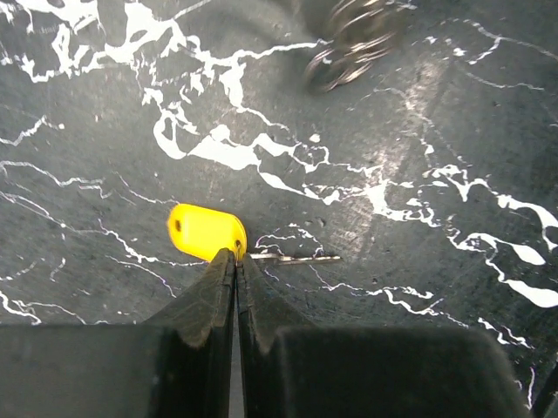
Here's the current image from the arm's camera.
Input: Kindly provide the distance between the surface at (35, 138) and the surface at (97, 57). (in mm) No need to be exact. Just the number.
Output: 49
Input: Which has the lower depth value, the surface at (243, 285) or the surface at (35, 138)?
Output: surface at (243, 285)
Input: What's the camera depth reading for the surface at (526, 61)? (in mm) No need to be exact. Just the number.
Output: 176
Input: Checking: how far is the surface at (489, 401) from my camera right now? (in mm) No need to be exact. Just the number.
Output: 32
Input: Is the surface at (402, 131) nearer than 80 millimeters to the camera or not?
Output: no
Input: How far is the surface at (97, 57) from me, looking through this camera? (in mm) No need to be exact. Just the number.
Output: 169
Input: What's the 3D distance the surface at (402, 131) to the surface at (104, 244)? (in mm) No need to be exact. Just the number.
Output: 149
